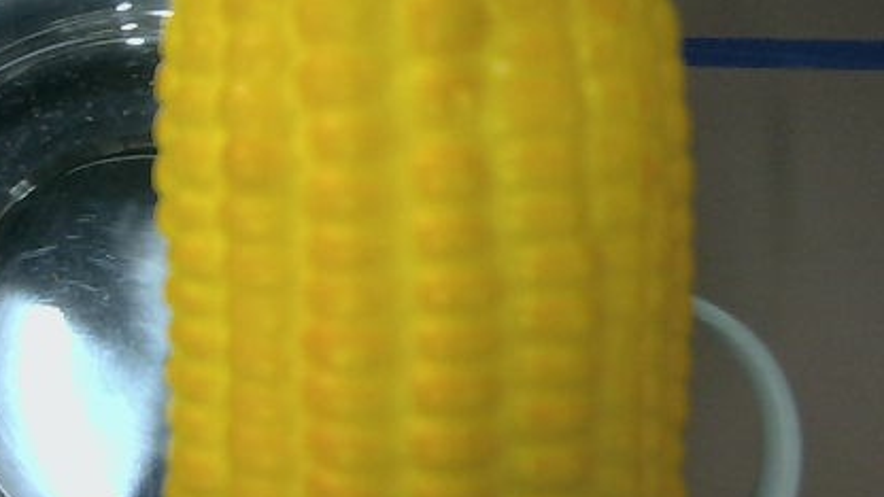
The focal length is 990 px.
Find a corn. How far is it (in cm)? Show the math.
Pixel: (421, 130)
Endpoints: (162, 226), (689, 226)
Apparent size = 689 - 162 = 527 px
Real size: about 5.6 cm
Depth = focal length * real size / apparent size = 990 * 5.6 / 527 = 10.5 cm
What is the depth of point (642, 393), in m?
0.100
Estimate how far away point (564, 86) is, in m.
0.097
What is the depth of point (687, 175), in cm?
10.5
